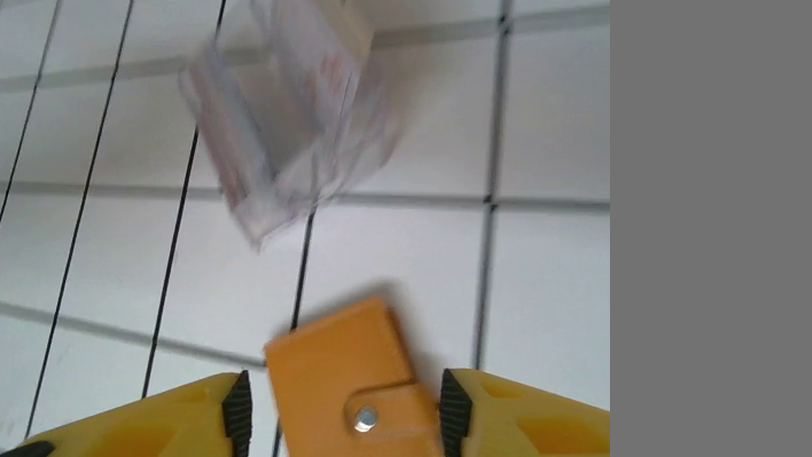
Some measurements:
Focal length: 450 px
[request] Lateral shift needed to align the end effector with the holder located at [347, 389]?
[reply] 0.4cm to the right
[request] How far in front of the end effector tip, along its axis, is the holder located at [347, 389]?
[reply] 9.4cm
